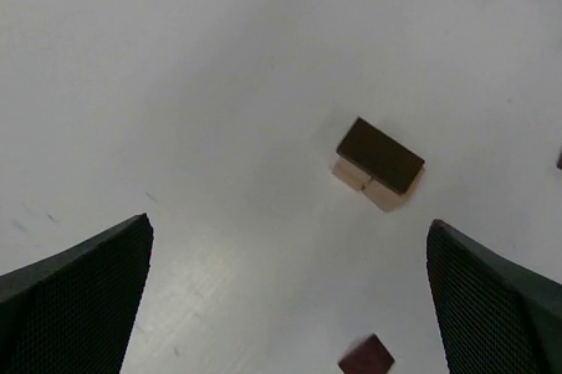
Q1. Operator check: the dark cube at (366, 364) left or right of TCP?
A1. right

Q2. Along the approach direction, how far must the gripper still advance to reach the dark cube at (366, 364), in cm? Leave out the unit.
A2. 5.0

